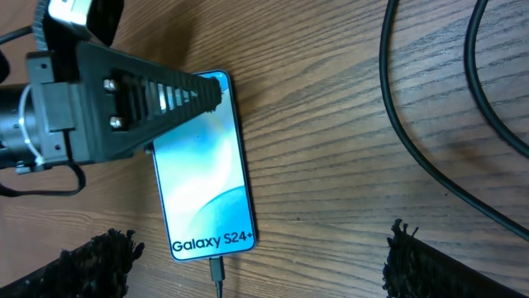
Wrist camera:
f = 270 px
What distance along the pointing axis separates the jaws from the phone in meters?
About 0.128 m.
does the gripper need to shift right to line up with the phone
Write 1 for yes and 0 for no.
0
